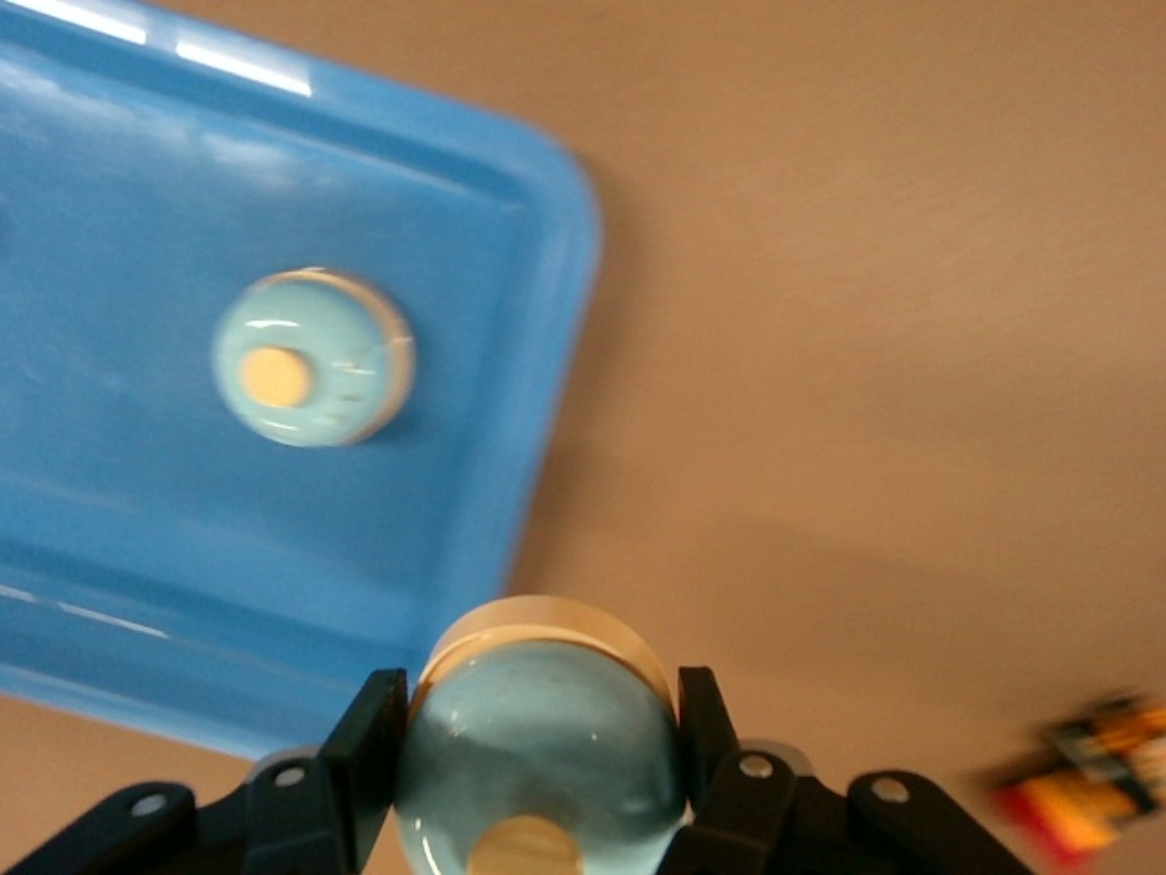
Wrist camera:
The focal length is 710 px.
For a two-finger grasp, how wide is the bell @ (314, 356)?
Close to 6.7cm.
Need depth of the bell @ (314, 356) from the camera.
Roughly 22.9cm.
